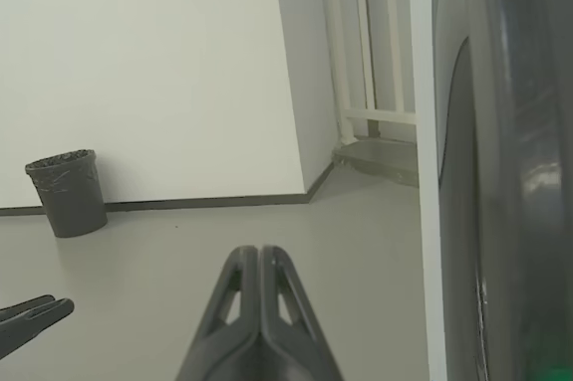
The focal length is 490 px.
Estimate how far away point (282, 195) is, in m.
1.803
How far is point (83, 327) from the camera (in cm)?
118.8
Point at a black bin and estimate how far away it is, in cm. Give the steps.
Location: (66, 191)
Endpoints: (41, 202), (100, 186)
Apparent size = sqrt((100 - 41)^2 + (202 - 186)^2) = 61 px
Actual size ≈ 21.7 cm
Depth = focal length * actual size / apparent size = 490 * 21.7 / 61 = 174.3 cm
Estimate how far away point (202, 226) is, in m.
1.740
